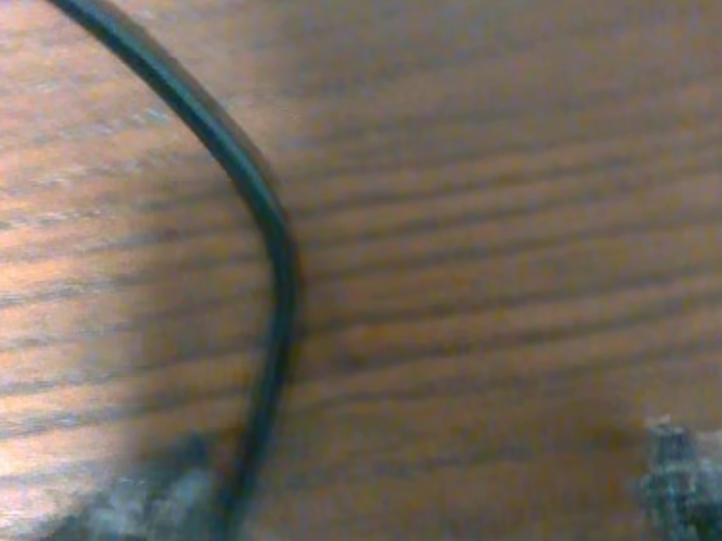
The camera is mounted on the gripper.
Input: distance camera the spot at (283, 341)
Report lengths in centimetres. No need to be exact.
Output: 10 cm.
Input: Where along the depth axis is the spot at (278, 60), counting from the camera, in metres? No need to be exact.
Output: 0.10 m.
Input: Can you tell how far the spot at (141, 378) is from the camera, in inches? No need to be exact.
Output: 4 in.
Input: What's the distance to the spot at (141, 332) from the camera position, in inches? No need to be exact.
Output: 4 in.
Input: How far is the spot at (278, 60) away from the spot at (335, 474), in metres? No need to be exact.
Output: 0.06 m.
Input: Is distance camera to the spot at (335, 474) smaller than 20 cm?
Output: Yep.
